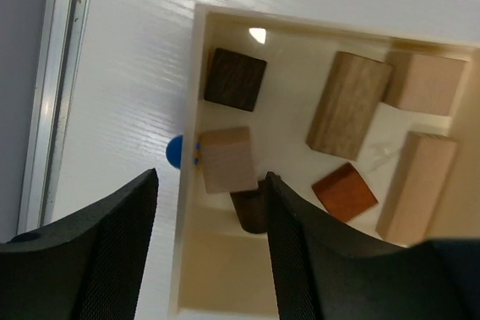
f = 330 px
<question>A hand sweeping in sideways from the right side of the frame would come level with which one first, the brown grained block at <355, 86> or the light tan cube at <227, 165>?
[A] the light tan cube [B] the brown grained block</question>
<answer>B</answer>
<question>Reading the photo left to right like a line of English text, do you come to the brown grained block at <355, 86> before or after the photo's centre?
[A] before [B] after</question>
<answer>B</answer>
